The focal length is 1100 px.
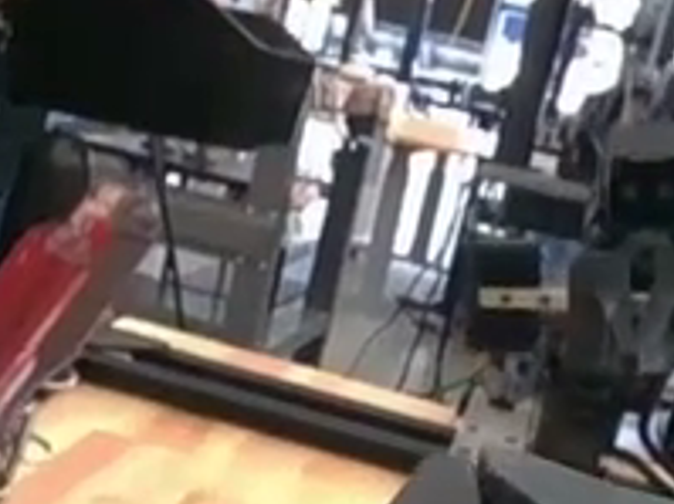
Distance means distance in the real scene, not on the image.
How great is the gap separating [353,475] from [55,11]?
438mm

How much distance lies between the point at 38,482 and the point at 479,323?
27.7cm

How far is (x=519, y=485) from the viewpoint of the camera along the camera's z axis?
0.295ft

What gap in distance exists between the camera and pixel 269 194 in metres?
2.46

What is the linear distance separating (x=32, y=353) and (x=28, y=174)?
0.08 m

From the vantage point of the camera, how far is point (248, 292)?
99.56 inches

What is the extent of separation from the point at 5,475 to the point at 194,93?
18.4 centimetres

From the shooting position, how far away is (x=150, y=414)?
792mm

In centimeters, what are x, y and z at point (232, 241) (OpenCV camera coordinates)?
(-23.2, -1.9, 246.7)

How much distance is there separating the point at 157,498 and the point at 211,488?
40 millimetres

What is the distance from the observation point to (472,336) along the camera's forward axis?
592 mm

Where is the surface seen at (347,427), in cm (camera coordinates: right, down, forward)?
(0.8, 13.1, 80.4)

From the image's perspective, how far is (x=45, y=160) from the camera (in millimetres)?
407

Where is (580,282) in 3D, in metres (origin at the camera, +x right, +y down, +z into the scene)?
(0.122, 0.016, 0.547)

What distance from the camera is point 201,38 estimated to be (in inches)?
16.04

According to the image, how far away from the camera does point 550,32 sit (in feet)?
4.16

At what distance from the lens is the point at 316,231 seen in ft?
9.70

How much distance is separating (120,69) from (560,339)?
0.28 m
